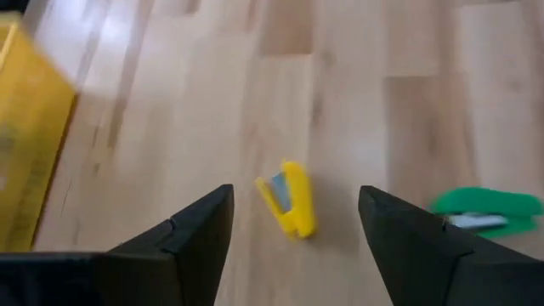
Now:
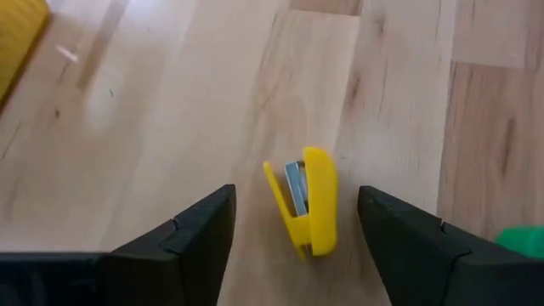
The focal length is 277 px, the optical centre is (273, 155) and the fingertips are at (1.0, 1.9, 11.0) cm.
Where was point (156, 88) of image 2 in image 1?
[168, 136]
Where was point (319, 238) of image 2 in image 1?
[301, 225]
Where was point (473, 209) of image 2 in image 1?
[413, 186]
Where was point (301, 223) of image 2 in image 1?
[288, 217]
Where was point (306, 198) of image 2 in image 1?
[289, 199]
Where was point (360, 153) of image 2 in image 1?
[327, 159]
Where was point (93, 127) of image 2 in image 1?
[124, 172]
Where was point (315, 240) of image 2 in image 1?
[300, 227]
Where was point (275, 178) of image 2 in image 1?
[266, 188]
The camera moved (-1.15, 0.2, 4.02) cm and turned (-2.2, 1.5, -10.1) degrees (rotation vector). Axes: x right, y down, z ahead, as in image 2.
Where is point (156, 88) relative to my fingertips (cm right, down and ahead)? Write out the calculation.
Same point in image 1: (168, 136)
Lens distortion: small
With the camera's turn undone = (168, 136) rotated by (2.2, -1.5, 10.1) degrees = (165, 106)
Parallax in y = 106 - 88 = 18 px
Pixels from centre = 106 - 155 = -49 px
Depth = (focal length × move down - pixels from centre × move ahead) / parallax = (277 × 0.2 - (-49) × 4.02) / 18 = (55.4 - (-196.98)) / 18 = 252.38 / 18 = 14.0 cm
Right of the camera = (x - centre x) × depth / focal length = (156 - 273) × 14.0 / 277 = -5.9 cm
Down from the camera = (y - centre y) × depth / focal length = (88 - 155) × 14.0 / 277 = -3.4 cm
Offset = (right, down, depth) - fingertips = (-5.9, -3.4, 14.0) - (1.0, 1.9, 11.0) = (-6.9, -5.3, 3.0) cm
Is that point where the fingertips would close? no
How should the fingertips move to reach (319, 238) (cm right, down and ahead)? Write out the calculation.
Same point in image 1: (301, 225)
Lens distortion: small
With the camera's turn undone = (301, 225) rotated by (2.2, -1.5, 10.1) degrees = (282, 217)
Parallax in x = 282 - 319 = -37 px
Pixels from centre = 282 - 273 = 9 px
Depth = (focal length × move right - pixels from centre × move ahead) / parallax = (277 × (-1.15) - 9 × 4.02) / (-37) = (-318.55 - 36.18) / (-37) = -354.73 / (-37) = 9.6 cm
Right of the camera = (x - centre x) × depth / focal length = (319 - 273) × 9.6 / 277 = 1.6 cm
Down from the camera = (y - centre y) × depth / focal length = (238 - 155) × 9.6 / 277 = 2.9 cm
Offset = (right, down, depth) - fingertips = (1.6, 2.9, 9.6) - (1.0, 1.9, 11.0) = (0.6, 1.0, -1.4) cm
Is that point where the fingertips would close? yes
